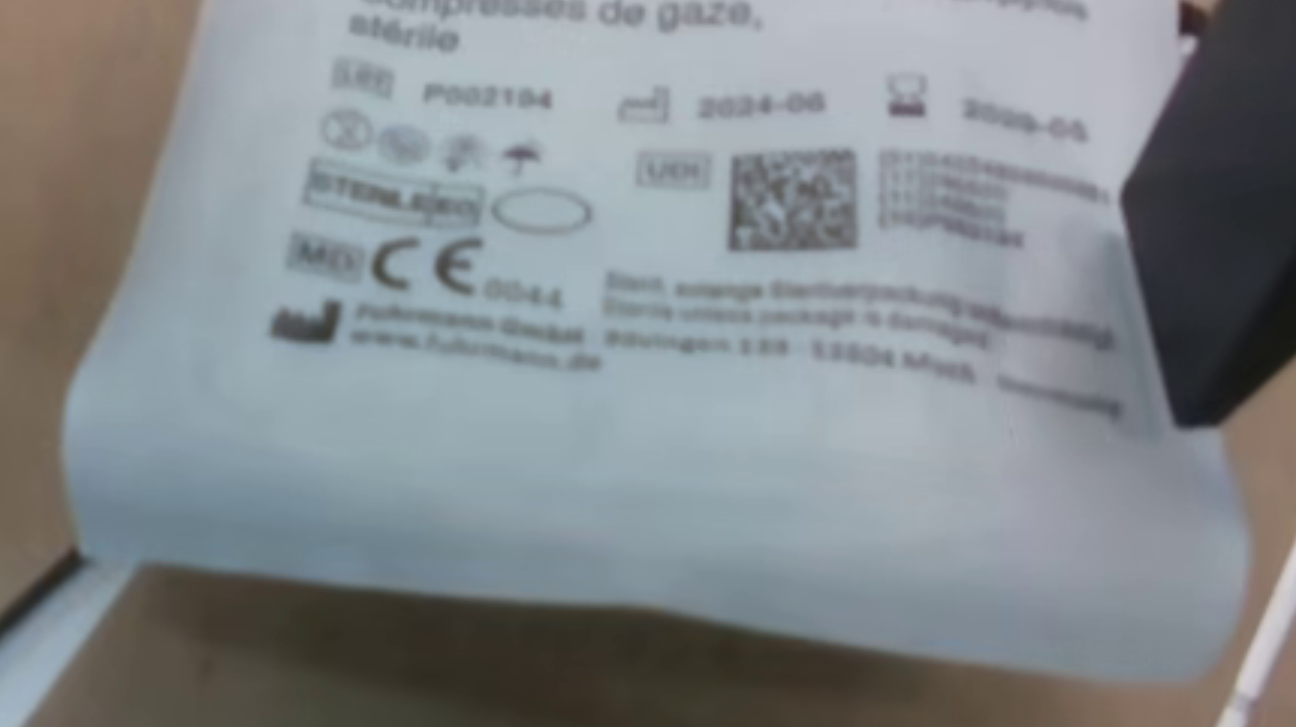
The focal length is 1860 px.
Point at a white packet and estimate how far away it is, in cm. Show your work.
Position in the image: (634, 233)
Edges: (160, 167), (1136, 286)
Size in the image = √((1136 - 160)² + (286 - 167)²) = 983 px
True size ≈ 6.2 cm
Depth = focal length · true size / size in the image = 1860 · 6.2 / 983 = 11.7 cm
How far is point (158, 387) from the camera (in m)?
0.113
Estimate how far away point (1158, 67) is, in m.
0.127
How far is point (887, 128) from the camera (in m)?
0.123
